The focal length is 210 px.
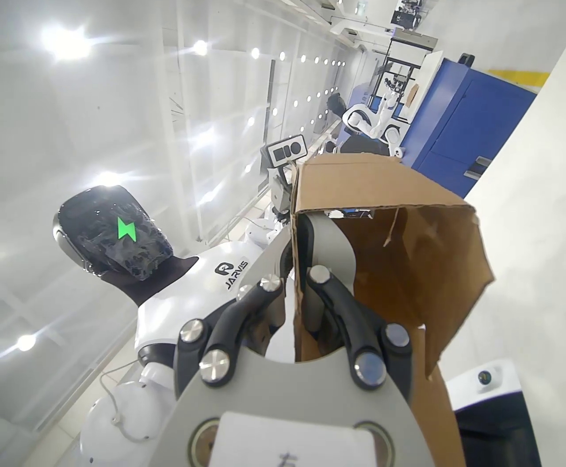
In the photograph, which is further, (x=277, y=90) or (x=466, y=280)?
(x=277, y=90)

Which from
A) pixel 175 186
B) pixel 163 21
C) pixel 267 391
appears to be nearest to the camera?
pixel 267 391

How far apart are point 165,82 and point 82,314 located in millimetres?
3588

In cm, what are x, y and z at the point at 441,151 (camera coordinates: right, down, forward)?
(63.6, -28.6, 86.3)

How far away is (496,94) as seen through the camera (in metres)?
0.688

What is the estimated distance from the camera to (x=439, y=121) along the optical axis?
32.15 inches

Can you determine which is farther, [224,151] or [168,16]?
[224,151]

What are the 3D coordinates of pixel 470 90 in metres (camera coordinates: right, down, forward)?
(0.651, -0.464, 0.718)

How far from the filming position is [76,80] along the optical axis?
2.087 meters

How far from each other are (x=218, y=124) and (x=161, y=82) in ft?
4.143

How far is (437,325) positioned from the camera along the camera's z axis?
122 mm

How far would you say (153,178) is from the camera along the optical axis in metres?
3.237

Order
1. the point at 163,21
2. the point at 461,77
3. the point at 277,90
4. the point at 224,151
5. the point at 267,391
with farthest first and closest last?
the point at 277,90, the point at 224,151, the point at 163,21, the point at 461,77, the point at 267,391

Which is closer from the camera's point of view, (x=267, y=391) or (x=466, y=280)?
(x=267, y=391)

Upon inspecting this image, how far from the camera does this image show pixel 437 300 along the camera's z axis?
125mm

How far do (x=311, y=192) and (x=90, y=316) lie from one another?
14.098 ft

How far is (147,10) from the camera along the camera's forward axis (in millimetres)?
2414

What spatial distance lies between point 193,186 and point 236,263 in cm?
403.0

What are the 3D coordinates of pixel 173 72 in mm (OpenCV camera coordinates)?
(-1735, -2205, 2999)

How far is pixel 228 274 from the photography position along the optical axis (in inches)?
15.53

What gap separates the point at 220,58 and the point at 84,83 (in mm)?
2272

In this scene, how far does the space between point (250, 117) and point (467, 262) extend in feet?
17.373

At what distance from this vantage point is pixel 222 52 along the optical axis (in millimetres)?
3597
